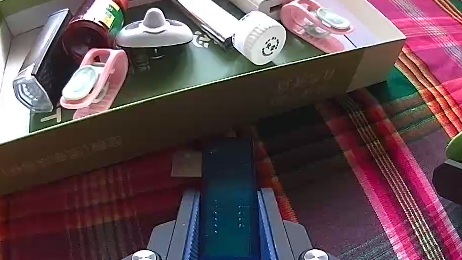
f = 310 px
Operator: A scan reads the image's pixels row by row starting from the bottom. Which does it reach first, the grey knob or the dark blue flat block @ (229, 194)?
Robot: The dark blue flat block.
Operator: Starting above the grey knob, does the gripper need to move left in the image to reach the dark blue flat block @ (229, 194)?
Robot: No.
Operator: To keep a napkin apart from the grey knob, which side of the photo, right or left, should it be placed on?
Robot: Right.
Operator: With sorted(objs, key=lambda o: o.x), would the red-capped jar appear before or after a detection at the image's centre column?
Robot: Before.
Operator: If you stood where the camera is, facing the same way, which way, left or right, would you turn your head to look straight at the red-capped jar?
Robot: Left.
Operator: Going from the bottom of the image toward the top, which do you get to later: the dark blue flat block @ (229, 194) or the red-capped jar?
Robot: The red-capped jar.
